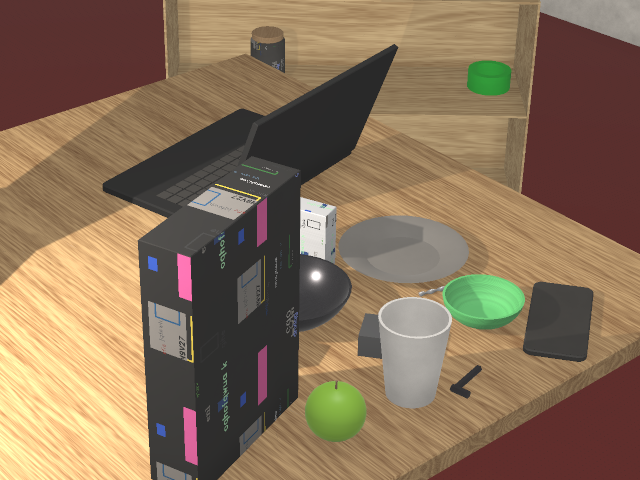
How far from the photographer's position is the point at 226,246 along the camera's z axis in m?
1.33

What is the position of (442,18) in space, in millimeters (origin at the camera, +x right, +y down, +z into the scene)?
(313, -566, 3647)

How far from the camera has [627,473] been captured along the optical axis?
2.80m

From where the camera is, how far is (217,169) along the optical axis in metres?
1.99

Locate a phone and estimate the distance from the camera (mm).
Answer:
[559, 322], 1686 mm

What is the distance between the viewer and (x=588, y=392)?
302.1 centimetres

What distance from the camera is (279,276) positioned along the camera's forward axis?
4.731 feet

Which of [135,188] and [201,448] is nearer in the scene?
[201,448]

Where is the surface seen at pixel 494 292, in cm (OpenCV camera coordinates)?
(21.1, 6.4, 172.7)

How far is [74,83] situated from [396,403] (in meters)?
2.94

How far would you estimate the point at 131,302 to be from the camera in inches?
67.75

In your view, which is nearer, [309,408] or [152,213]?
[309,408]

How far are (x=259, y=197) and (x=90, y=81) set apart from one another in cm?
304.4

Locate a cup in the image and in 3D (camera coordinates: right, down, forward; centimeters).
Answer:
[411,354], at (9.6, 12.1, 150.5)

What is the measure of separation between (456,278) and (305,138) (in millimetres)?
300

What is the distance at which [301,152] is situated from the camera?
1.90 m

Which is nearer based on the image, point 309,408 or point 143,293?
point 143,293

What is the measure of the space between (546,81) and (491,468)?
186.1 centimetres

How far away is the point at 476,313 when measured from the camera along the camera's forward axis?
1706 mm
